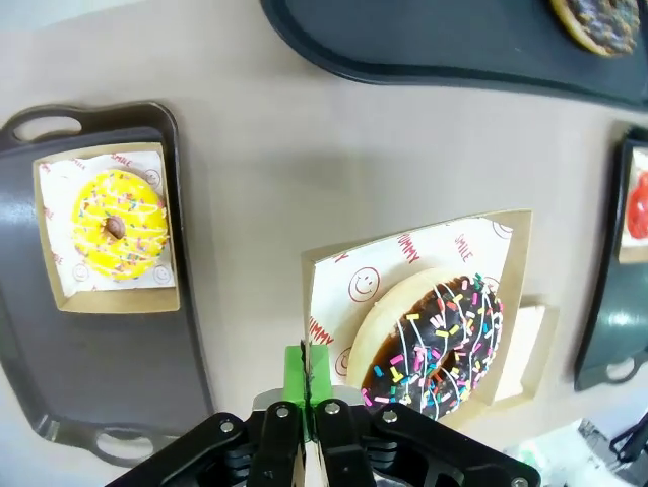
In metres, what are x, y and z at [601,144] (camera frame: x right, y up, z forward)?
(0.344, 0.123, 0.353)

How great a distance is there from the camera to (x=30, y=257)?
0.992ft

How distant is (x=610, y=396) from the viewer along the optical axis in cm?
49.7

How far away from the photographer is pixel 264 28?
284 millimetres

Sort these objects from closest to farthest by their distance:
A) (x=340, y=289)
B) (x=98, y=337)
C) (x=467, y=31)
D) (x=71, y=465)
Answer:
1. (x=340, y=289)
2. (x=467, y=31)
3. (x=98, y=337)
4. (x=71, y=465)

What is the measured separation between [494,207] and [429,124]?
11.3 centimetres

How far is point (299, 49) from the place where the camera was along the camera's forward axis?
0.291 meters

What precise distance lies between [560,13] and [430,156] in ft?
0.804

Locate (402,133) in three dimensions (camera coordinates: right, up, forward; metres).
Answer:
(0.073, 0.101, 0.325)

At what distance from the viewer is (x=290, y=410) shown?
98mm

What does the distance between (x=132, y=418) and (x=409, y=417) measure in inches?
16.20

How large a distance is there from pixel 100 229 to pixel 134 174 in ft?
0.183

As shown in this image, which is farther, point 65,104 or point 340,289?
point 65,104

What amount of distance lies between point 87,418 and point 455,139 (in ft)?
1.755

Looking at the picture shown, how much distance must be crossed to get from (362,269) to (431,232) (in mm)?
36

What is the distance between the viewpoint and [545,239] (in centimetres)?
37.8

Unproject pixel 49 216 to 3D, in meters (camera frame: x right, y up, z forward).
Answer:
(-0.251, 0.026, 0.270)

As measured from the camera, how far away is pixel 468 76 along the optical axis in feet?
1.034

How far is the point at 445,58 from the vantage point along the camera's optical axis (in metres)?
0.307

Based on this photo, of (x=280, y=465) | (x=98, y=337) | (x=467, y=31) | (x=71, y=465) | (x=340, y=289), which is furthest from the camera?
(x=71, y=465)

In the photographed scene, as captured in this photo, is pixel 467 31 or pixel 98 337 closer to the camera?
pixel 467 31

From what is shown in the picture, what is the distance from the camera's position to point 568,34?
31.0cm

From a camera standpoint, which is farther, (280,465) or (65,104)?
(65,104)
